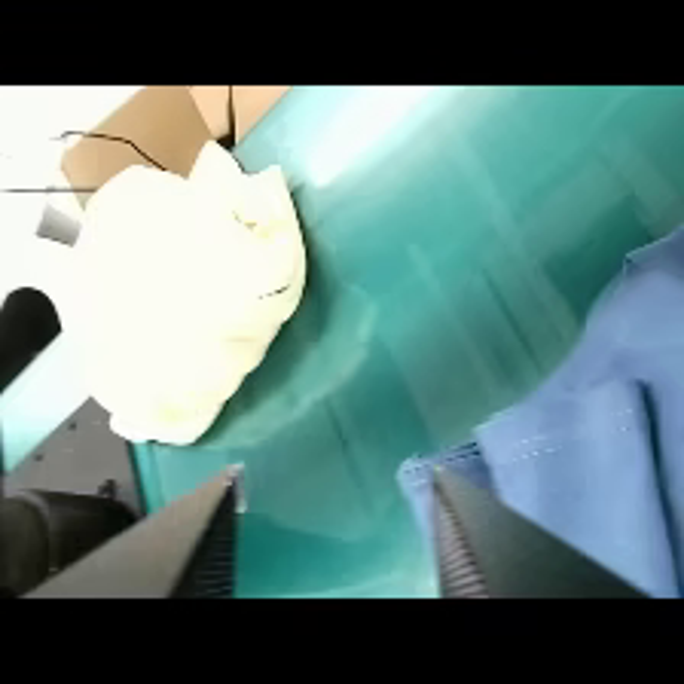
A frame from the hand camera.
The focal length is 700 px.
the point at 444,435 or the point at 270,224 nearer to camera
The point at 444,435.
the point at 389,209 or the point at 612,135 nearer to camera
The point at 612,135.
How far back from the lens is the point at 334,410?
435mm.
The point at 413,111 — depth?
440mm.
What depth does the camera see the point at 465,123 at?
414mm.
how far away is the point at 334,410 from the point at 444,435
79mm.
